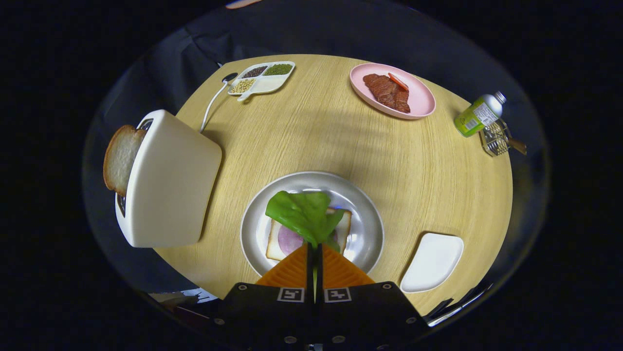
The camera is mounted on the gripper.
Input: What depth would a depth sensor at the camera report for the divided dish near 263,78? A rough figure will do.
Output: Close to 30 cm.
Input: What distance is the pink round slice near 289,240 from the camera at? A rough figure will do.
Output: The depth is 19 cm.
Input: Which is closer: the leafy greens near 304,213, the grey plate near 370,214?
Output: Going with the leafy greens.
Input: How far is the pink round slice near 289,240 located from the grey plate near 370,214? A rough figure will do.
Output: That's roughly 11 cm.
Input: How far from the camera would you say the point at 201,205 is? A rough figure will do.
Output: Roughly 22 cm from the viewpoint.
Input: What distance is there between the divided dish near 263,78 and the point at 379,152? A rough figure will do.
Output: Close to 34 cm.
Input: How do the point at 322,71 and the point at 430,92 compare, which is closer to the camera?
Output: I'd say the point at 430,92.
